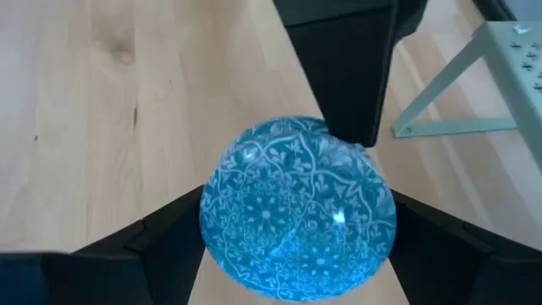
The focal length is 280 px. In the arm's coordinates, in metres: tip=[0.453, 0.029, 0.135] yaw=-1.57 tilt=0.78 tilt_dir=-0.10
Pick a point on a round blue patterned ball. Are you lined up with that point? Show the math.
Round blue patterned ball: pixel (295, 211)
Going straight down, the gripper lands at: (296, 197)
Offset right in the image ≈ -0.005 m
Offset up in the image ≈ -0.010 m
Image right, in the arm's axes = (cos(yaw), sin(yaw)) = (cos(-1.57), sin(-1.57)) = (0.001, -1.000)
Image up, in the arm's axes = (-sin(yaw), cos(yaw)) = (1.000, 0.001)
Move = offset right · image right + offset up · image up = -0.005 · (0.001, -1.000) + (-0.010) · (1.000, 0.001) = (-0.010, 0.005) m
Goal = tip + move = (0.453, 0.029) + (-0.010, 0.005) = (0.443, 0.034) m
Distance to move = √((-0.010)² + 0.005²) = 0.011 m
Lined up (within 0.02 m)? 0.011 < 0.02, so yes
